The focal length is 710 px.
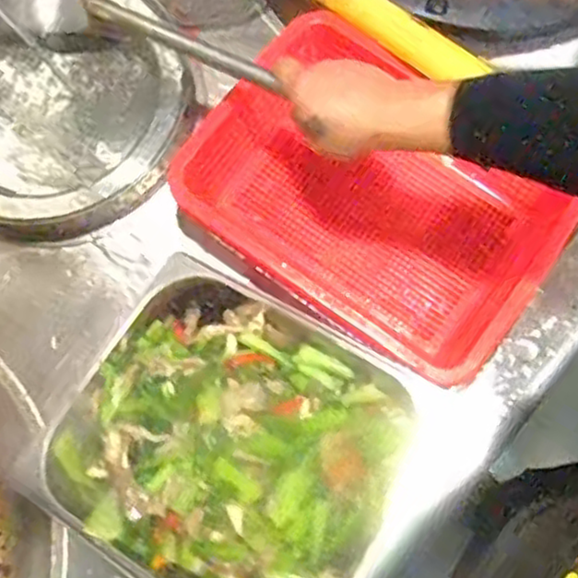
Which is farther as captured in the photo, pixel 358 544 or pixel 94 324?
pixel 94 324

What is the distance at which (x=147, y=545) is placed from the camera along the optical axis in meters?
0.621

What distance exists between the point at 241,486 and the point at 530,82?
0.371 m

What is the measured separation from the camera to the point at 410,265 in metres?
0.751

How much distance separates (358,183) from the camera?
75.8 centimetres

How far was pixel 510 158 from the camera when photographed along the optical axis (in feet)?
1.590

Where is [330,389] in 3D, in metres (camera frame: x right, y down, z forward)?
(0.041, 0.092, 0.664)

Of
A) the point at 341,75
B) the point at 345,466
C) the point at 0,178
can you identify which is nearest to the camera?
the point at 341,75

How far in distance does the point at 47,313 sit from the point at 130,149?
0.195 m

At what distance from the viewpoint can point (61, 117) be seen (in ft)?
2.505

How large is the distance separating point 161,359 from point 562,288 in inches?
15.62

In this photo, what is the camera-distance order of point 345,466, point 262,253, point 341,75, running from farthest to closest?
point 262,253, point 345,466, point 341,75

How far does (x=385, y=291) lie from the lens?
743 millimetres

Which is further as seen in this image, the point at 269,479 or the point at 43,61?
the point at 43,61

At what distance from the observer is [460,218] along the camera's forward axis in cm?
75.2

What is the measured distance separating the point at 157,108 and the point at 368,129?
0.334 metres

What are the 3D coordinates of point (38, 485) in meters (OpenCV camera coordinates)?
(-0.224, 0.175, 0.670)

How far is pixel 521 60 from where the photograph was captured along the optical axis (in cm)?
75.6

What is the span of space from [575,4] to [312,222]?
376mm

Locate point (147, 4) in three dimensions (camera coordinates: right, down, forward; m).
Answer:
(-0.157, -0.321, 0.793)

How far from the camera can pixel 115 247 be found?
0.785 meters

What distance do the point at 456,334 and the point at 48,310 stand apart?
0.432 m
